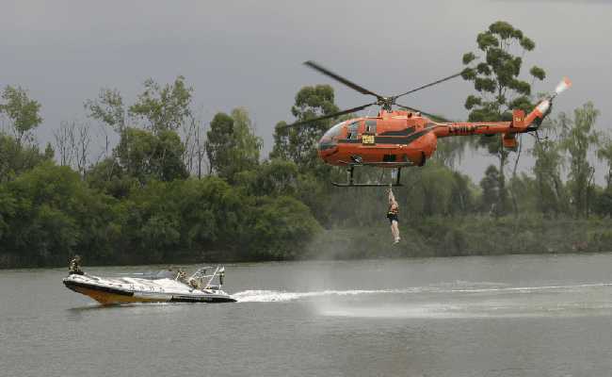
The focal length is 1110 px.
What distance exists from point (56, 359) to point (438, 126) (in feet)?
75.9

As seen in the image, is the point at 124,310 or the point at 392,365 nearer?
the point at 392,365

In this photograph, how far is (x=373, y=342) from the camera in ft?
208

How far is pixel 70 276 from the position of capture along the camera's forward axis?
258 feet

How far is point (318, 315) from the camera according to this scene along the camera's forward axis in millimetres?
77000

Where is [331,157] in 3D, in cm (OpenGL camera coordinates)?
(126, 149, -5412)

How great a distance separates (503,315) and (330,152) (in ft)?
88.1

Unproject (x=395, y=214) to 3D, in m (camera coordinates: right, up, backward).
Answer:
(4.20, -1.21, -52.06)

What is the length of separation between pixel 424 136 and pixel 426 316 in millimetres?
23391

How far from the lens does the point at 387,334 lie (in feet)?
219

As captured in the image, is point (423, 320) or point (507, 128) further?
point (423, 320)

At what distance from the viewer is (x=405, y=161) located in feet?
178

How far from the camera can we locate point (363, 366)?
183 ft

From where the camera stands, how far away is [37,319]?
74.8 meters

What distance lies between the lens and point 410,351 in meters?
60.0

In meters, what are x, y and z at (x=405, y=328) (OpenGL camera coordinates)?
(6.16, -8.67, -69.06)

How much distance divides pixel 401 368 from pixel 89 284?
31731mm

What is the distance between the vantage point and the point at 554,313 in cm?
7562

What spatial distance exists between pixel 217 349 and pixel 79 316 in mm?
18657

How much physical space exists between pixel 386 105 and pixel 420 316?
23.0 m

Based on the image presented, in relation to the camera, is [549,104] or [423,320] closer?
[549,104]
